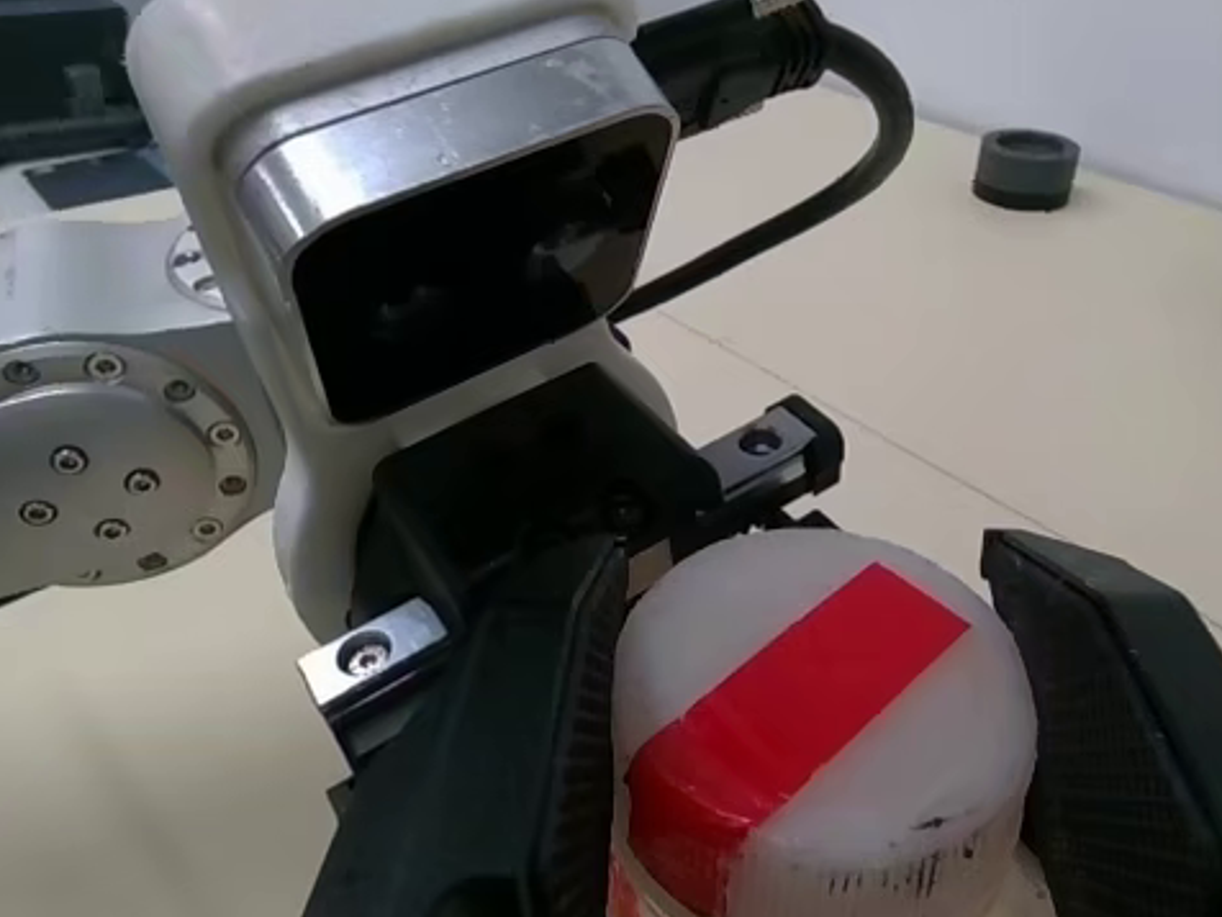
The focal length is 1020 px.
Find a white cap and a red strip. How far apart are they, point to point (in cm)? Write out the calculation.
White cap: pixel (827, 712), depth: about 8.5 cm
Red strip: pixel (725, 764), depth: about 8.3 cm
Offset in the image plane: about 0.9 cm
Depth offset = 8.5 - 8.3 = 0.2 cm
Straight-line distance = sqrt(offset in the image plane^2 + depth offset^2) = sqrt(0.9^2 + 0.2^2) = 0.9 cm
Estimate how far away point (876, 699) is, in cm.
8.6
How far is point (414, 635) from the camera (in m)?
0.126
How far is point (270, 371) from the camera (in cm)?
12.3
